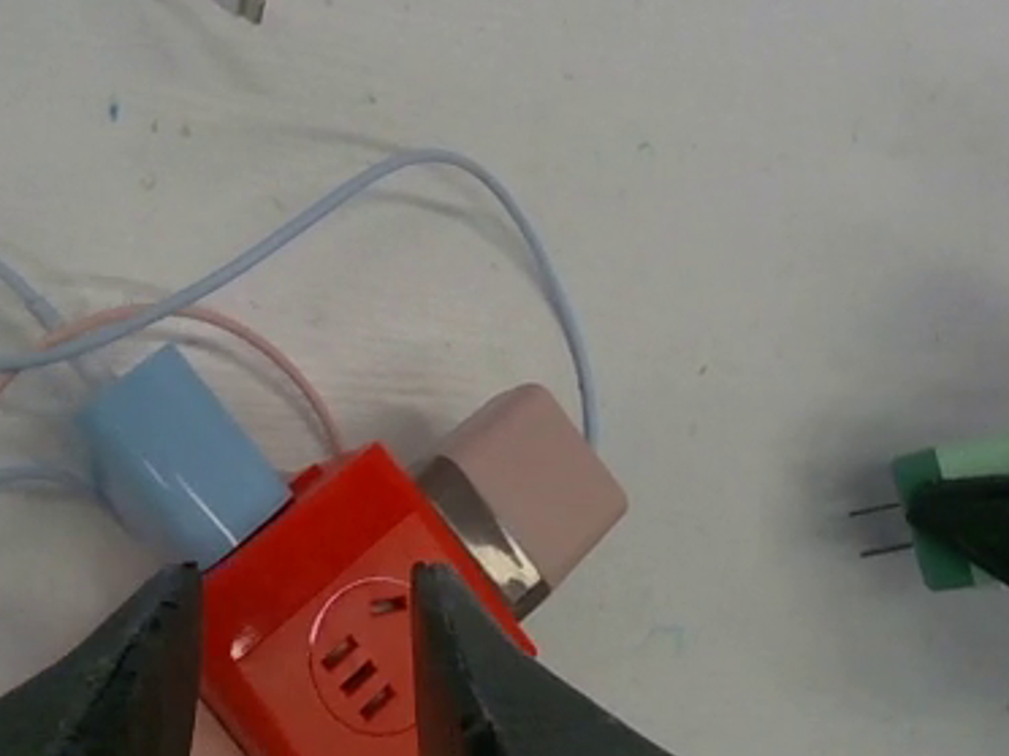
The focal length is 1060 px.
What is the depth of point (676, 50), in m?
0.327
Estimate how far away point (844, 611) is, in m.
0.341
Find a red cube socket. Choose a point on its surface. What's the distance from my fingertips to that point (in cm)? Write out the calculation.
Where the fingertips would meet: at (308, 579), depth ~ 14.8 cm
Red cube socket: at (310, 686), depth ~ 20.4 cm
Forward = object depth - fingertip depth = 20.4 - 14.8 = 5.6 cm
Right of the fingertips ~ -0.3 cm
Down from the fingertips ~ 3.0 cm
Distance = sqrt(forward**2 + right**2 + down**2) = sqrt(5.6**2 + (-0.3)**2 + 3.0**2) = 6.4 cm
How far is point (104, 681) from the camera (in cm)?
10.1
